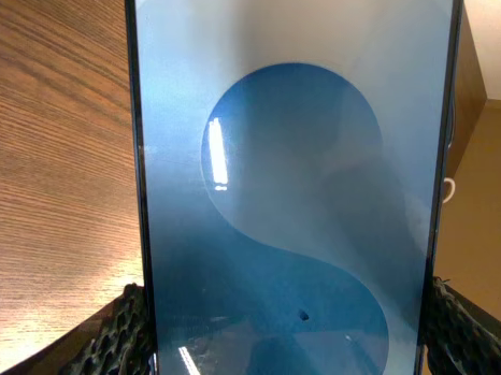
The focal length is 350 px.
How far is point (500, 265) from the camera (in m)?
0.73
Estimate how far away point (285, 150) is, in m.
0.09
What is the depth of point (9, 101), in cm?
19.2
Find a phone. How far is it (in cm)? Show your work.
Location: (292, 78)
Edge pixels: (138, 181), (441, 181)
Size in pixels = 441 − 138 = 303 px
Actual size ≈ 7.5 cm
Depth = focal length × actual size / size in pixels = 350 × 7.5 / 303 = 8.7 cm
